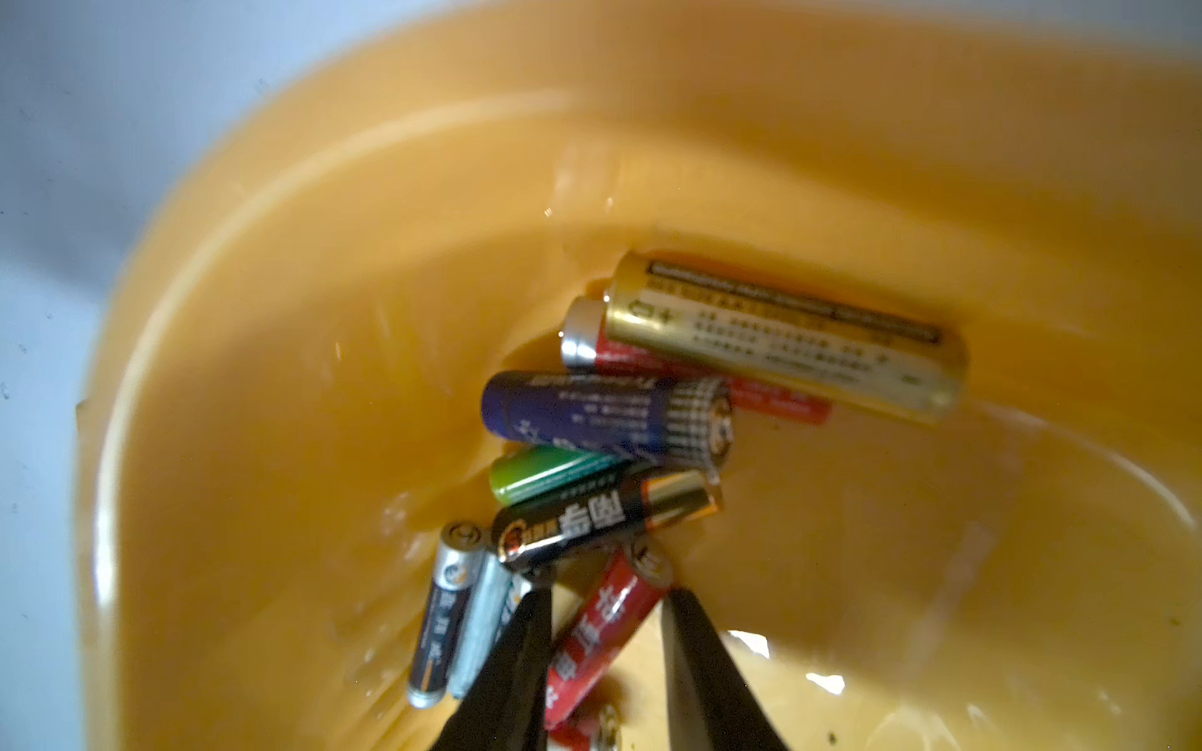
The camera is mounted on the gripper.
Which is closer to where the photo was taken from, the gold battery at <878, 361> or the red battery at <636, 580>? gold battery
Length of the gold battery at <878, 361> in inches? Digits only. 2.2
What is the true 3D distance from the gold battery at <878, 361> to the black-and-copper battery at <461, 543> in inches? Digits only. 3.6
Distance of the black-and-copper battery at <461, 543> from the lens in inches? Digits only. 3.8
